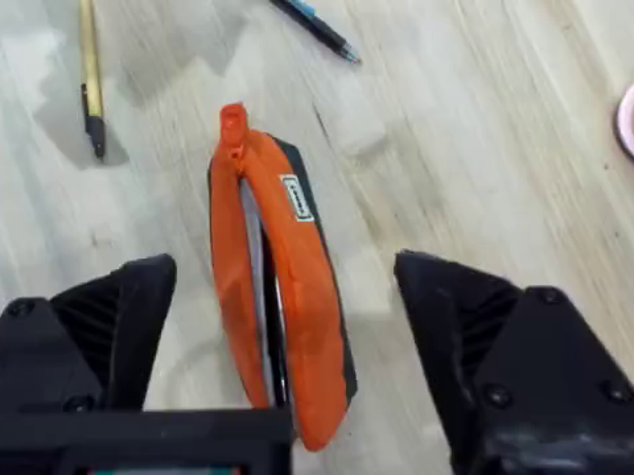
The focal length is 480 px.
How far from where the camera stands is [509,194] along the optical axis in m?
0.40

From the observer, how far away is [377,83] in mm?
400

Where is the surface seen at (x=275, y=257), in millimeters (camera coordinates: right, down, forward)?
(-25, 12, 292)

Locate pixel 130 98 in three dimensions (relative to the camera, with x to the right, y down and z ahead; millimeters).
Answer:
(-158, -118, 397)

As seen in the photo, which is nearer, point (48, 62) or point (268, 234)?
point (268, 234)

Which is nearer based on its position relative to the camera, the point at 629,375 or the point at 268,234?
the point at 268,234

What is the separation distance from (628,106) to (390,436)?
0.32 meters

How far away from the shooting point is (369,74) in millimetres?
401

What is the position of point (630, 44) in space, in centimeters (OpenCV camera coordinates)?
(25.2, -15.6, 40.5)

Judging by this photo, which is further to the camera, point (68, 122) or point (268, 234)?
point (68, 122)

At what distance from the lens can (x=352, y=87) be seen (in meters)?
0.40

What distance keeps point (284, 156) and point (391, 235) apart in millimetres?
107

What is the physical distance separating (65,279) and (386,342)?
0.27m

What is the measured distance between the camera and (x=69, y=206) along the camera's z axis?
390 mm

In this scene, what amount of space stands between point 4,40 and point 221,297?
30.2cm

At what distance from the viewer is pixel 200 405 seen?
381 mm

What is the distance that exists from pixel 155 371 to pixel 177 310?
0.05 meters

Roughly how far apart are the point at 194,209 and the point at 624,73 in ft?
1.19

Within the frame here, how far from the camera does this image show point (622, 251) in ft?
1.29

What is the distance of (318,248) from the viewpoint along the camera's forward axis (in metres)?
0.34

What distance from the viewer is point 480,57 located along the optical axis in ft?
1.32
